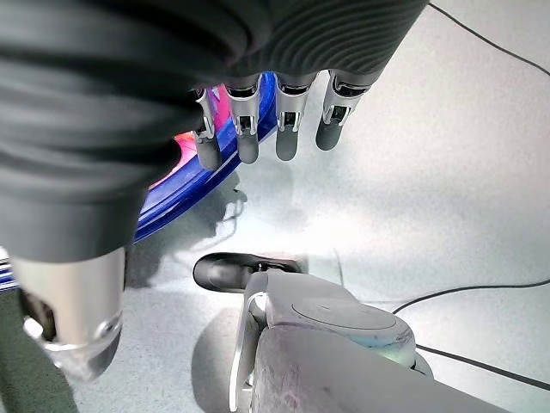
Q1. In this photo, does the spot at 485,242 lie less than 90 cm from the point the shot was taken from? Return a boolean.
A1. True

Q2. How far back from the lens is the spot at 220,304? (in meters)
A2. I'd estimate 0.505 m.

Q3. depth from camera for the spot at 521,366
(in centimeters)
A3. 53.4 cm, roughly.

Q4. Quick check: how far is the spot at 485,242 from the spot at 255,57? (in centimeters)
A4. Roughly 64.6 cm in a straight line.

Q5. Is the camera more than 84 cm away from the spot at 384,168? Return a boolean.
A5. False

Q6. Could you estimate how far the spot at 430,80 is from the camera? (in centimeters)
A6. 54.2 cm from the camera.

